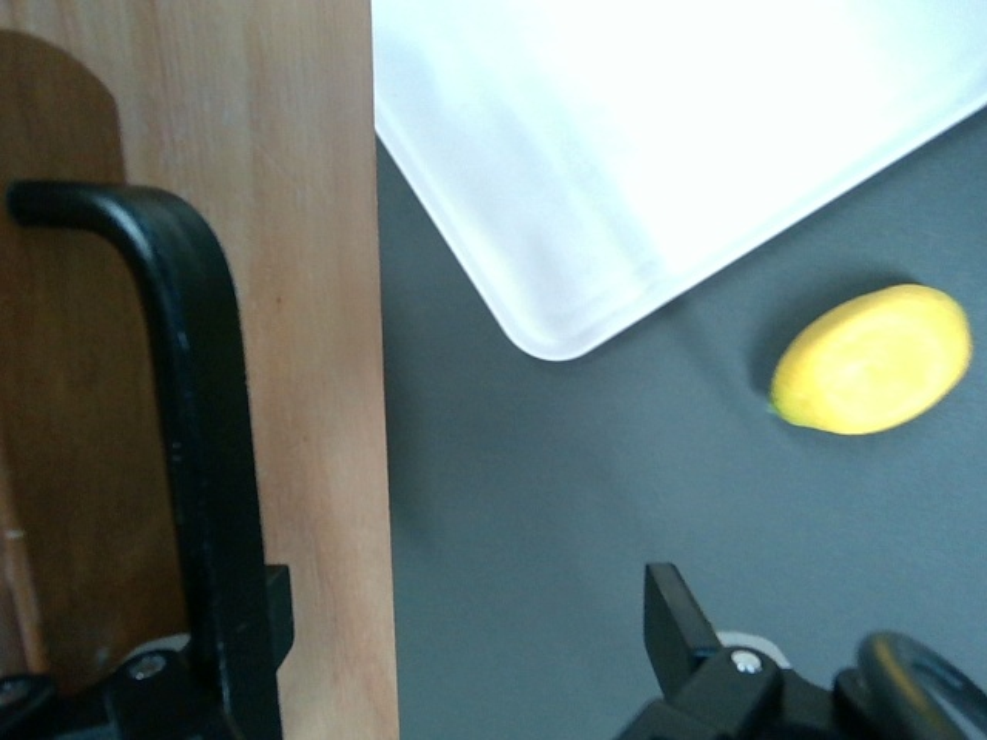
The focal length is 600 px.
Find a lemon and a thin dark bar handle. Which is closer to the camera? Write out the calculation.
Lemon: pixel (882, 355), depth ~ 25.4 cm
Thin dark bar handle: pixel (165, 242), depth ~ 8.6 cm
Comparison: 8.6 < 25.4
Closer to the camera: thin dark bar handle
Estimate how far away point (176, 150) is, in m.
0.123
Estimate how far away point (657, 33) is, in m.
0.290
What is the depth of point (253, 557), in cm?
10.5
